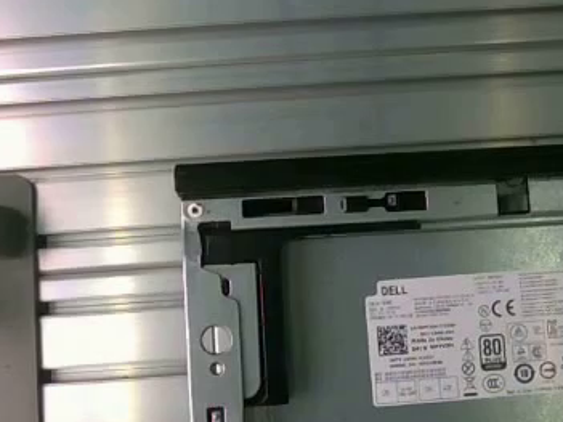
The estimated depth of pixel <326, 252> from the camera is 0.216 metres.
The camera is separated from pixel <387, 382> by 0.213 metres.
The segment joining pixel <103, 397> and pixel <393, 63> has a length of 0.263 metres.
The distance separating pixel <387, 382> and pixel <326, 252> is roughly 0.049 metres.
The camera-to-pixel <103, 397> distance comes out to 0.361 metres.
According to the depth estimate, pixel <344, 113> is 0.386 metres from the camera.
